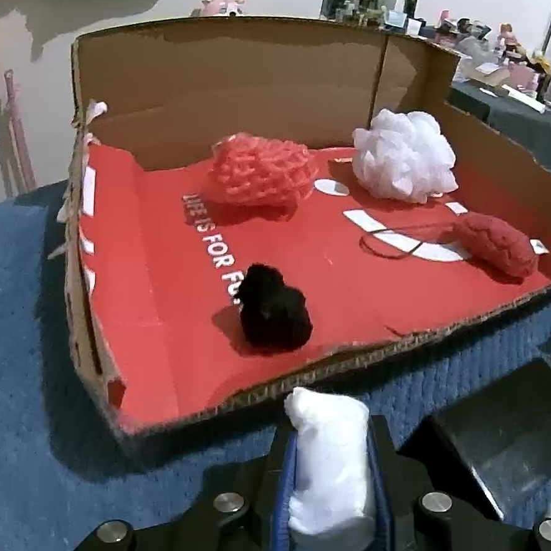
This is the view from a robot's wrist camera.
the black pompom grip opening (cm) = 3
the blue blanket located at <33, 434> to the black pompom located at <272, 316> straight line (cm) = 13
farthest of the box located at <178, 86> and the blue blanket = box
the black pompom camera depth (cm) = 18
